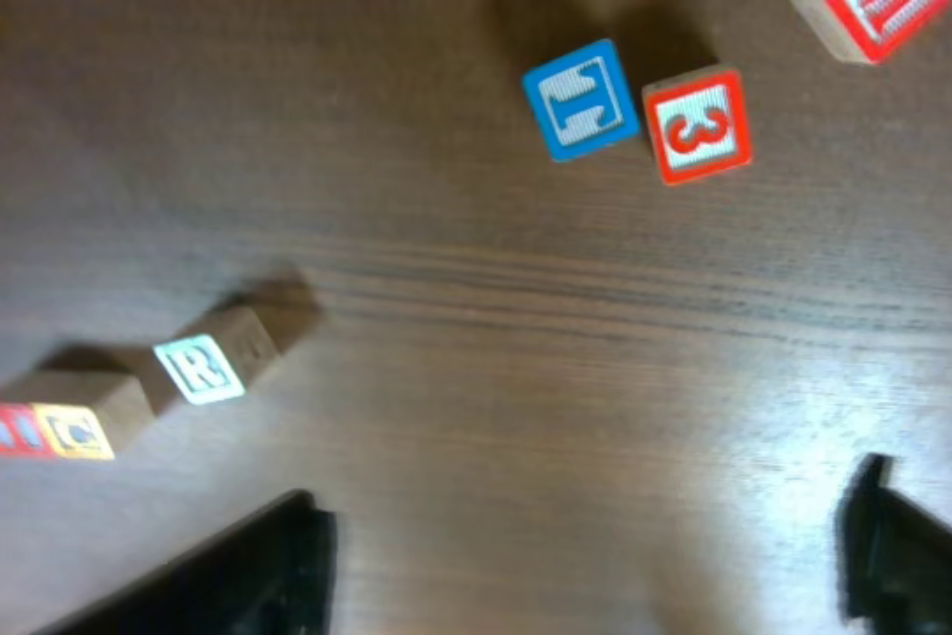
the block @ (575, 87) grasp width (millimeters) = 30
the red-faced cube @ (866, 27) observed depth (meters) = 0.168
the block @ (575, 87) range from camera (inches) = 7.1
